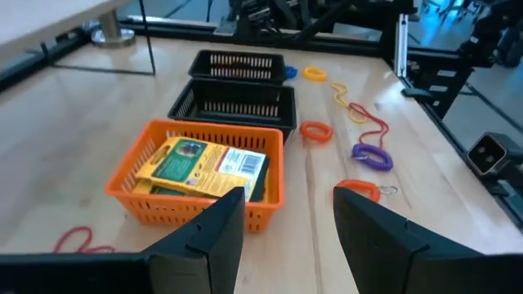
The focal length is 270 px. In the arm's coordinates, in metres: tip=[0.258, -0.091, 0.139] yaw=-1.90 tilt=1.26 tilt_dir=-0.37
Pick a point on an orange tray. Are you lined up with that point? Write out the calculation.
Orange tray: pixel (155, 203)
Where the gripper would land, going straight down: below the picture
Gap right in the picture ≈ -0.091 m
Gap up in the picture ≈ 0.076 m
Picture right, in the arm's axes = (cos(yaw), sin(yaw)) = (cos(-1.90), sin(-1.90)) = (-0.323, -0.946)
Picture up, in the arm's axes = (-sin(yaw), cos(yaw)) = (0.946, -0.323)
Move = gap right * picture right + gap up * picture up = -0.091 * (-0.323, -0.946) + 0.076 * (0.946, -0.323) = (0.101, 0.062) m
New position = tip + move = (0.258, -0.091) + (0.101, 0.062) = (0.359, -0.029) m
Length of the move = sqrt(0.101^2 + 0.062^2) = 0.119 m
Lined up (within 0.02 m)? 0.119 >= 0.02, so no
